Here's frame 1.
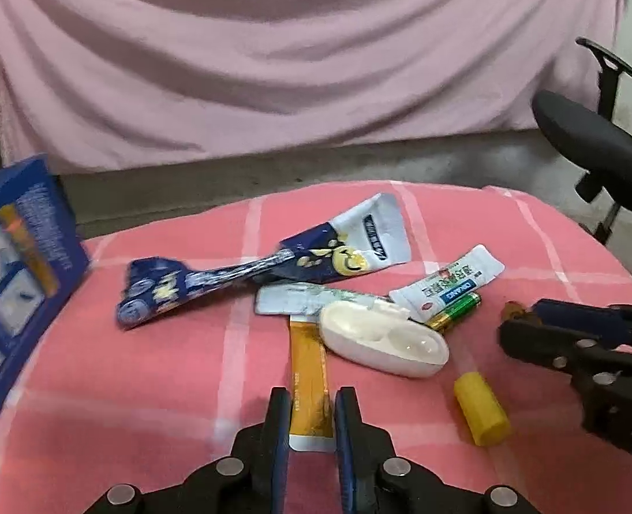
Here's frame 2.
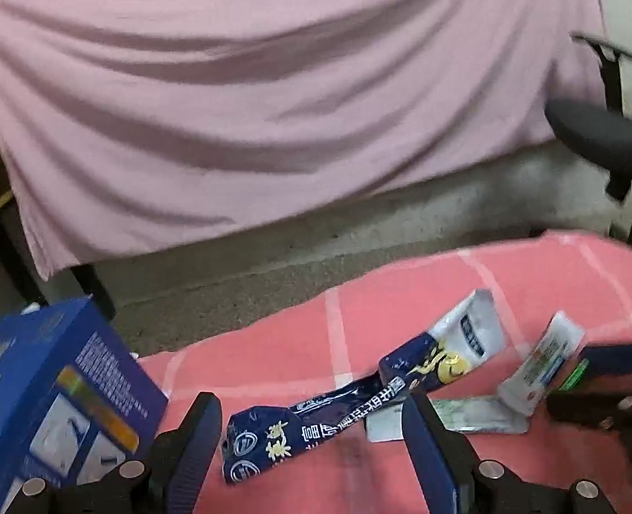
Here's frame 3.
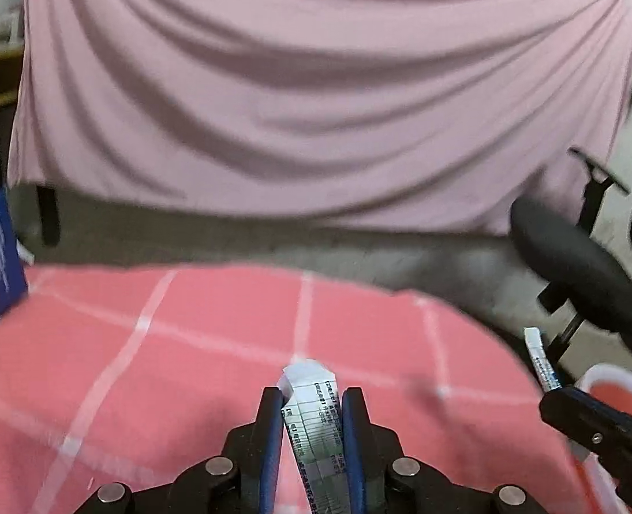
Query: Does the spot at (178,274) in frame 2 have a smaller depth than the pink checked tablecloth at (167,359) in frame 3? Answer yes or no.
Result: No
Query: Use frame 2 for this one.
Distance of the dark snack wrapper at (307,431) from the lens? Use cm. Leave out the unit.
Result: 12.5
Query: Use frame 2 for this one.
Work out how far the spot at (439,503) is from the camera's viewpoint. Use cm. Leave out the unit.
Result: 6.4
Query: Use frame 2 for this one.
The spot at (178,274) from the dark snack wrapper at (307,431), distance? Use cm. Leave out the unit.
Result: 103.8
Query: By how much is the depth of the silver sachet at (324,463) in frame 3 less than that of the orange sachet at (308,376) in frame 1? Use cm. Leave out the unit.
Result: 3.7
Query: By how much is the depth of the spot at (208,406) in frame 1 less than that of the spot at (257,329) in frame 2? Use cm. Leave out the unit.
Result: 9.0
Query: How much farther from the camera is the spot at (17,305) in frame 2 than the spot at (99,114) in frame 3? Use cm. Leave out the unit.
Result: 15.0
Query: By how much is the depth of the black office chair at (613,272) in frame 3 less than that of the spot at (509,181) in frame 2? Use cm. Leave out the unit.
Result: 47.5
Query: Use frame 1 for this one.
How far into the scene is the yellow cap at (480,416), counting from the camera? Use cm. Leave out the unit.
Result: 11.2
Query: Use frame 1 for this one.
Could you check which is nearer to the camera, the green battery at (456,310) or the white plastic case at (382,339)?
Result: white plastic case
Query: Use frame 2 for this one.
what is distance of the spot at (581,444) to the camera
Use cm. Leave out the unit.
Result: 10.9
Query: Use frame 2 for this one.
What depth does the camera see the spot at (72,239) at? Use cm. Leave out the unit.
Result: 79.8
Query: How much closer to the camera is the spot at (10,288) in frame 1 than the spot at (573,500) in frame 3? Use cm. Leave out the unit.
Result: 2.6
